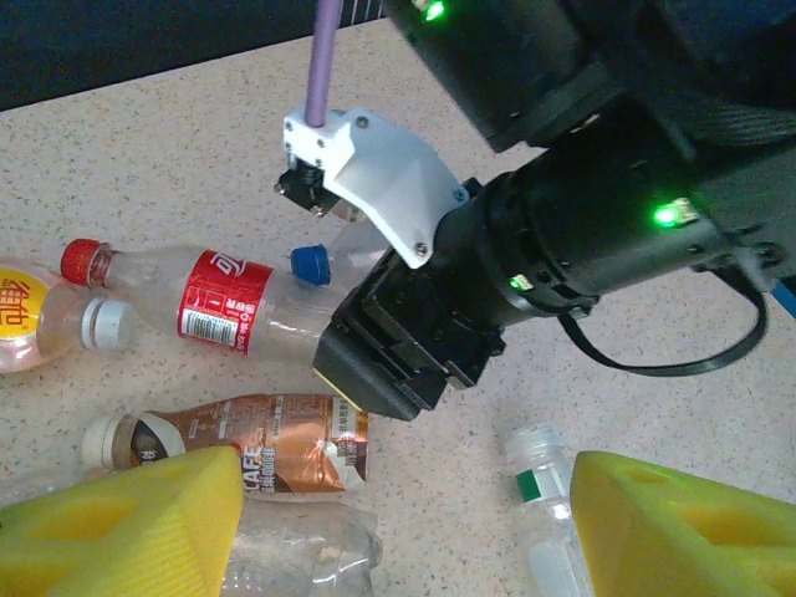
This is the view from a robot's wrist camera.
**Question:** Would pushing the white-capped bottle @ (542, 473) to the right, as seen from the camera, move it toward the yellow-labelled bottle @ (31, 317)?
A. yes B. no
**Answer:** B

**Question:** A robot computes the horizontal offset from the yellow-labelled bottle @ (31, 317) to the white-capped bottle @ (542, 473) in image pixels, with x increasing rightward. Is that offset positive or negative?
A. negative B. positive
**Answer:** B

